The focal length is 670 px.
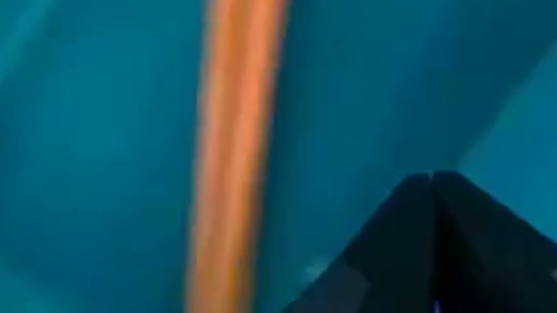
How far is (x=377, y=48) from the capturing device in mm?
162

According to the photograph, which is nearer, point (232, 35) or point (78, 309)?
point (232, 35)

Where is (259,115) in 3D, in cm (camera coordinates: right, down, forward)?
(-0.4, -1.0, 16.2)

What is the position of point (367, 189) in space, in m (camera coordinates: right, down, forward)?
(0.023, 0.008, 0.170)

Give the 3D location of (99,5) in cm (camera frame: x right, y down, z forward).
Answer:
(-4.4, -3.8, 16.7)

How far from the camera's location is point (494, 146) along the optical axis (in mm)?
165

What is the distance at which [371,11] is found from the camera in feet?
0.523

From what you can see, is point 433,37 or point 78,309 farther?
point 78,309

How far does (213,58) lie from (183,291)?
0.210ft

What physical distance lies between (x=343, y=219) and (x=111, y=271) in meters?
0.062

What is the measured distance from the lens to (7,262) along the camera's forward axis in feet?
0.612

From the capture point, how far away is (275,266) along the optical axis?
0.588 ft

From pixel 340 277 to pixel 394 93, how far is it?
3.94 inches

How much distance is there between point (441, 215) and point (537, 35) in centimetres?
9.0

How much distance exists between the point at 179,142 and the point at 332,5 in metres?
0.052

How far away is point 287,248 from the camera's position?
17.8 cm

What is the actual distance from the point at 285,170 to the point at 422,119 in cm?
3.7

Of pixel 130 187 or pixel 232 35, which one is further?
pixel 130 187

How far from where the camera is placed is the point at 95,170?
0.583 ft

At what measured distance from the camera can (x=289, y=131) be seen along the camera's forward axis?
0.170 metres

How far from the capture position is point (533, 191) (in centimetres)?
16.4
